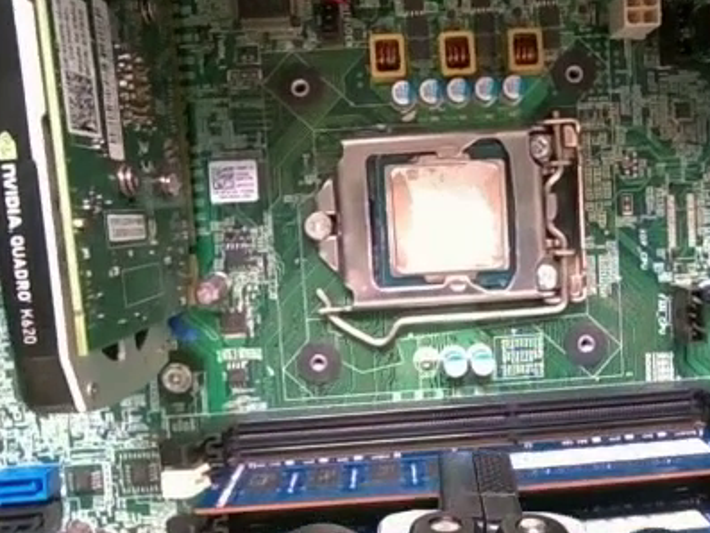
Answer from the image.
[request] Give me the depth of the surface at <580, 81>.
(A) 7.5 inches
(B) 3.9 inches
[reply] (A) 7.5 inches
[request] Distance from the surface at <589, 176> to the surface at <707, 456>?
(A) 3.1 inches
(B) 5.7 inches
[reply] (A) 3.1 inches
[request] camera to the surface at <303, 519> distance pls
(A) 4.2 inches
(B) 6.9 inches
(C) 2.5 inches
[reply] (B) 6.9 inches
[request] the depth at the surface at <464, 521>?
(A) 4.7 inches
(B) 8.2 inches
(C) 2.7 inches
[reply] (A) 4.7 inches
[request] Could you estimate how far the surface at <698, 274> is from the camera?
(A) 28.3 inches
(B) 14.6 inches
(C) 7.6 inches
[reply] (C) 7.6 inches
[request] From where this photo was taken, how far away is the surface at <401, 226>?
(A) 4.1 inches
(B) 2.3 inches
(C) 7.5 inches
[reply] (C) 7.5 inches
